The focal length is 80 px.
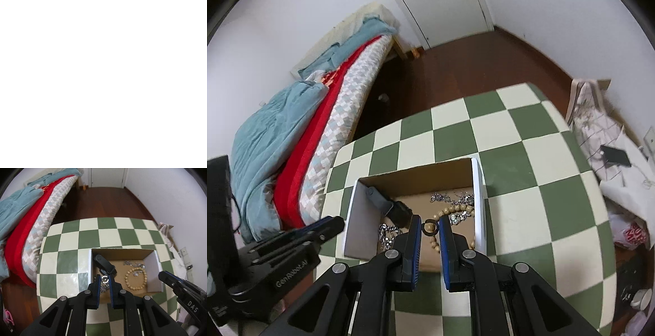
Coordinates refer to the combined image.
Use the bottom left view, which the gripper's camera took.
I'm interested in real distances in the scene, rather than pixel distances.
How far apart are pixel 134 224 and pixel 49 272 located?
387 mm

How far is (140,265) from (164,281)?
0.451 feet

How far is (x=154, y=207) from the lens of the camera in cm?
85.6

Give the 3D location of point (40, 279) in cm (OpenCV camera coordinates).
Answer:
(-22.4, 8.4, 20.1)

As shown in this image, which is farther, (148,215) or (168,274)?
(148,215)

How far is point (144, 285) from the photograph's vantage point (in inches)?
8.43

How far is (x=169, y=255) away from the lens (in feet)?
0.896

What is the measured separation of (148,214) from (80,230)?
4.099 ft

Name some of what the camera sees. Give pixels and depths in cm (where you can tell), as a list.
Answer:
- silver chain (103,287)
- tabletop (72,240): 26.8 cm

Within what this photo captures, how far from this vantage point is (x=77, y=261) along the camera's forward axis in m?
0.239

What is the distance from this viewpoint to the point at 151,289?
0.632 feet

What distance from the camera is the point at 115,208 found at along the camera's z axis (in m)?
1.054

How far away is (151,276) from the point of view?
0.202 m

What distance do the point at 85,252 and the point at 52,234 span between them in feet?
0.580

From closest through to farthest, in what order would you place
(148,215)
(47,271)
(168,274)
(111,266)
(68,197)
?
1. (168,274)
2. (111,266)
3. (47,271)
4. (148,215)
5. (68,197)

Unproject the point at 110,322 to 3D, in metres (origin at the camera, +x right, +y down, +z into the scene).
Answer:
(0.019, 0.193, 0.172)

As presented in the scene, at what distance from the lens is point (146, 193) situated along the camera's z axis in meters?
0.883

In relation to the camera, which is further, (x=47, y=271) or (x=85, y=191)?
(x=85, y=191)
